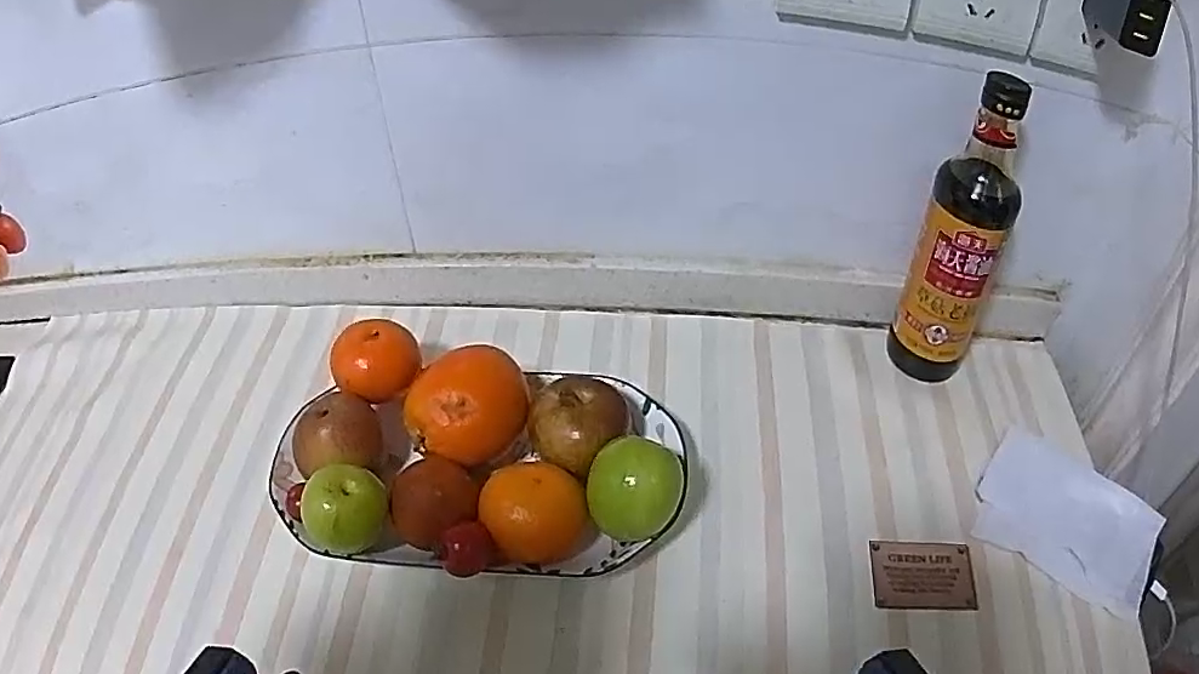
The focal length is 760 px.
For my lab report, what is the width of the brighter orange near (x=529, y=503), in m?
0.062
